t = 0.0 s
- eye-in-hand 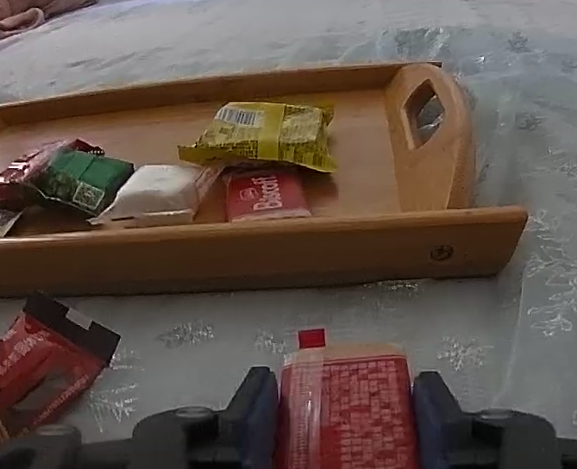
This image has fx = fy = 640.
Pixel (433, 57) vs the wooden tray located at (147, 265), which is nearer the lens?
The wooden tray located at (147, 265)

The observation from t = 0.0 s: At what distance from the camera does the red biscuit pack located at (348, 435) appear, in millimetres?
125 millimeters

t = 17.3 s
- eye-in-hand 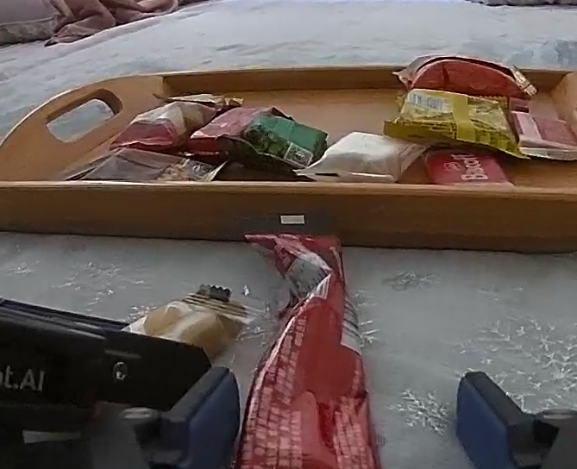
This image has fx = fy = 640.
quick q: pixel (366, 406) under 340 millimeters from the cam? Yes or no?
Yes

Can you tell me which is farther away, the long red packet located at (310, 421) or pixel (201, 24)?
Pixel (201, 24)

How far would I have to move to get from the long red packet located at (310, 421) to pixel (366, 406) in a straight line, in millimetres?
18 millimeters

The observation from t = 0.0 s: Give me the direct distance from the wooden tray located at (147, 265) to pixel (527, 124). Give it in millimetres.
209 millimeters

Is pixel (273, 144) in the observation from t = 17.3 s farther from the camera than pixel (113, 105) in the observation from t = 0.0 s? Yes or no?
No

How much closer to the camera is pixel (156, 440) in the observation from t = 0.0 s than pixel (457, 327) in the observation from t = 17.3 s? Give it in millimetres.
116 millimeters

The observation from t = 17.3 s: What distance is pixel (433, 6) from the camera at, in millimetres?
1127 millimeters

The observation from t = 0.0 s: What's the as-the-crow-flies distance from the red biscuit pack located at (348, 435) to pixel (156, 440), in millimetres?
49 millimeters

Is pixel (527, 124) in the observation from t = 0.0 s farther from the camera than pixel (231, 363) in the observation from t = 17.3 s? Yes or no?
Yes

